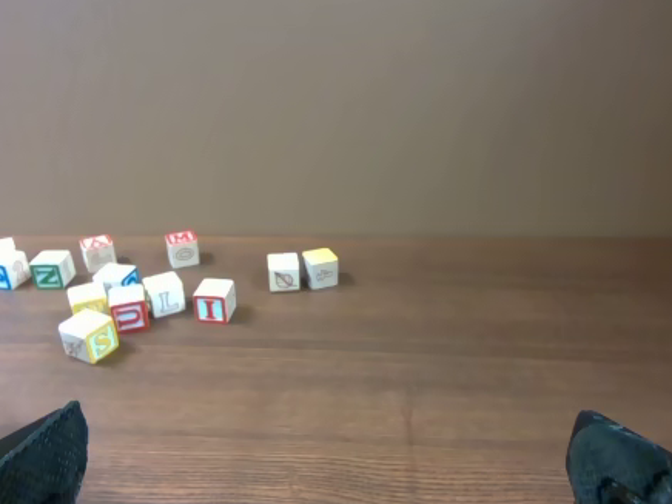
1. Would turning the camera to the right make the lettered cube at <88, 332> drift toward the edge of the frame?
yes
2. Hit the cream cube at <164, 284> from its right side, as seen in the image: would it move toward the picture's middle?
no
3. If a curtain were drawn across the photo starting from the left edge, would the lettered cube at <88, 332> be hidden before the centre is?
yes
